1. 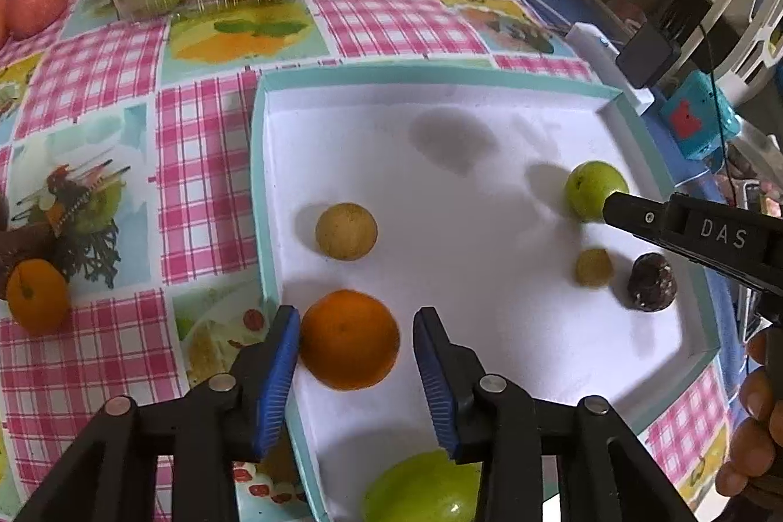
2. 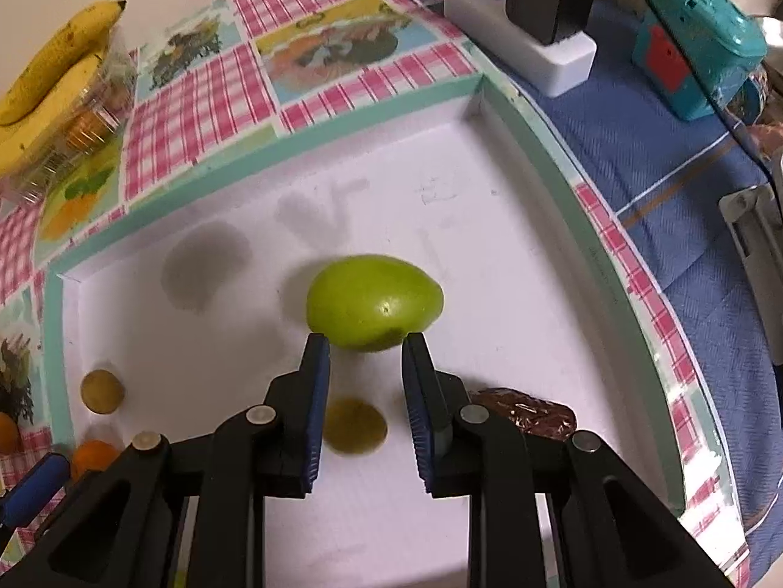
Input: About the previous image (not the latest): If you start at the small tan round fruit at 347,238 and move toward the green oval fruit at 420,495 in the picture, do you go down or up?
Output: down
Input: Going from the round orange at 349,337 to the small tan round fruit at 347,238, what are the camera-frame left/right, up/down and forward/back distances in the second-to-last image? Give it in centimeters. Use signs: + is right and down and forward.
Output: (-0.1, -3.0, 3.8)
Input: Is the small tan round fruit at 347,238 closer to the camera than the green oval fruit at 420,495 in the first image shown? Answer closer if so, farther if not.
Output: farther
